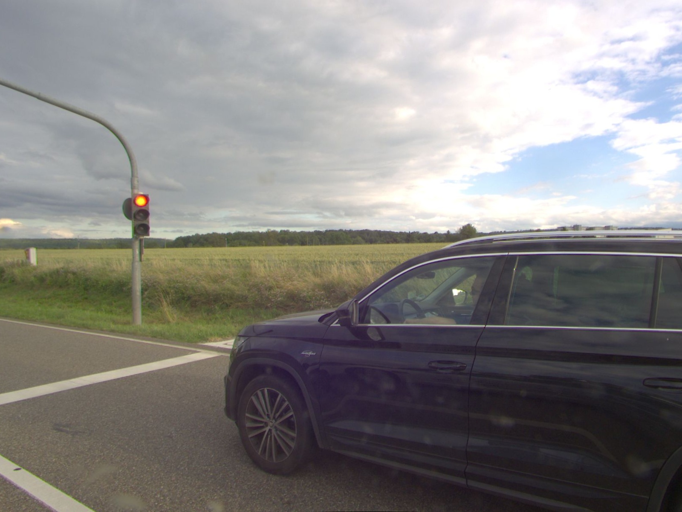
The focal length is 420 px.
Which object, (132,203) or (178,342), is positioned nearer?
(178,342)

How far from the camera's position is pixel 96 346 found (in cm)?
831

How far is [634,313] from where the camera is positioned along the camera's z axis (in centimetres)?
204

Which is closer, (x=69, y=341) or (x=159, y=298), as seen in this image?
(x=69, y=341)

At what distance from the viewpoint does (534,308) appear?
2214 millimetres

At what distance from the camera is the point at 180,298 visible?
50.8ft

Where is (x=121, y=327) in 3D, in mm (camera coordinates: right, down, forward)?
(-5289, 1674, 10468)

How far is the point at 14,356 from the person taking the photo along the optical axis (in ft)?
24.4

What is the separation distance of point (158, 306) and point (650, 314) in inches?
630

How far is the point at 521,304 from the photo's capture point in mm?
2141

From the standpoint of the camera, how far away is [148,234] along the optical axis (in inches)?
468

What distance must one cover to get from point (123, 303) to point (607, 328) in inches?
701

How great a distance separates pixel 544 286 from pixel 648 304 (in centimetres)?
51

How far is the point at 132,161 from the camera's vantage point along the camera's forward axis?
11.9 meters

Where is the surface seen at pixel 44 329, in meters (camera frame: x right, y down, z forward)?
(-7.21, 1.73, 10.70)

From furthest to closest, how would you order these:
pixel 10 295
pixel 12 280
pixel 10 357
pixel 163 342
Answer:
pixel 12 280 > pixel 10 295 > pixel 163 342 > pixel 10 357

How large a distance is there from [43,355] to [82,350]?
1.88 feet

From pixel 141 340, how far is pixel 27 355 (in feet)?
6.23

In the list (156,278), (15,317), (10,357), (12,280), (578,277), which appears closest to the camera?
(578,277)

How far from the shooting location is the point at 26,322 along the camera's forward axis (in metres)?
12.1

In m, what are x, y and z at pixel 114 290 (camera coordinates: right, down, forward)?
(-9.80, 1.45, 18.84)

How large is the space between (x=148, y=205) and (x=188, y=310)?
4364 mm

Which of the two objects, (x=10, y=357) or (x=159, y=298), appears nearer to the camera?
(x=10, y=357)
